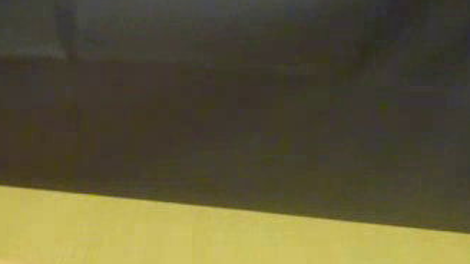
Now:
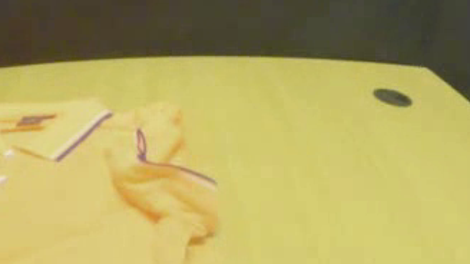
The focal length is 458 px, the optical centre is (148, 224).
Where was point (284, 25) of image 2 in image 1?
[361, 177]
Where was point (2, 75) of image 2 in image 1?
[18, 198]
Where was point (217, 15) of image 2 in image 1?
[287, 157]
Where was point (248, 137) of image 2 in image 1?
out of view
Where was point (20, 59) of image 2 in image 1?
[43, 176]
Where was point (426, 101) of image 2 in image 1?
out of view
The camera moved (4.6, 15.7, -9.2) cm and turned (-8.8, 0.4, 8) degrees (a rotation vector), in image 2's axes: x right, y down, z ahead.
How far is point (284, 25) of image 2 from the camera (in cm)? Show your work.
In image 1: (361, 177)
Lens distortion: too large to triangulate
Estimated depth ≈ 62.2 cm
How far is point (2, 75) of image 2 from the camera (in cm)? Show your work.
In image 1: (18, 198)
Lens distortion: too large to triangulate
Estimated depth ≈ 63.3 cm
